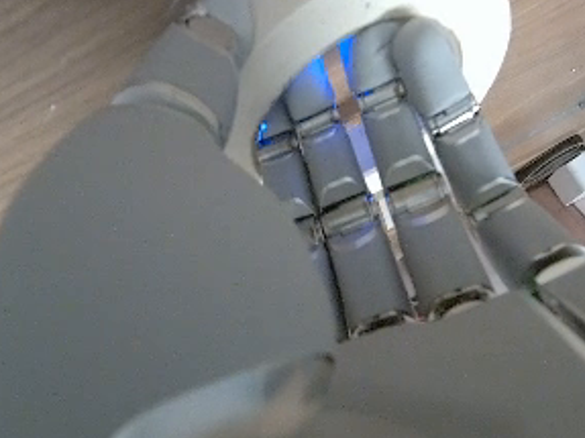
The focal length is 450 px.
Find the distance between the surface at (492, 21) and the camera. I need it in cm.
13.6
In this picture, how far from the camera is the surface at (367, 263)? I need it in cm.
11.1
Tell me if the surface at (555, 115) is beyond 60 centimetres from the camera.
no
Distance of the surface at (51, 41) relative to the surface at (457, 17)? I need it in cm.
11.0
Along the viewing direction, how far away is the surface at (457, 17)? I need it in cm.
13.0
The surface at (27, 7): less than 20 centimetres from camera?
yes
